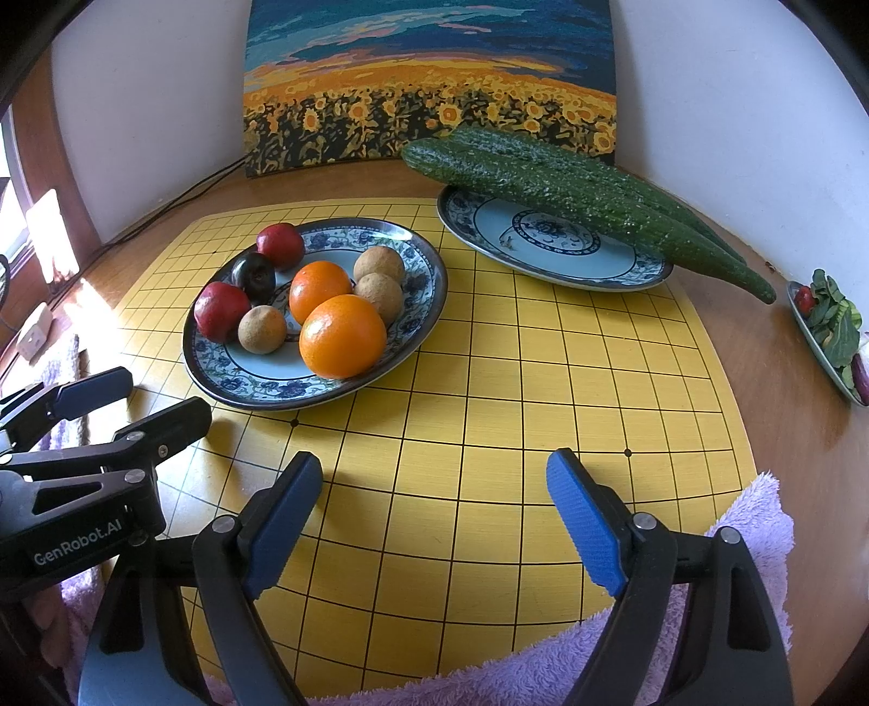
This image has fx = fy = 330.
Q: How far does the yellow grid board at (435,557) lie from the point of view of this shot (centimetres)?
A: 10.0
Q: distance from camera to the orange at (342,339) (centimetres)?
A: 11.8
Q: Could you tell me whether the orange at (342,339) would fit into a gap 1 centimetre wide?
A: no
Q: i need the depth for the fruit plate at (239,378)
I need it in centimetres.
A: 13.7
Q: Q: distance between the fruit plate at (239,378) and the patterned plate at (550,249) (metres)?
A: 0.198
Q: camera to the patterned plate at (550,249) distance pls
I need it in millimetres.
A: 203
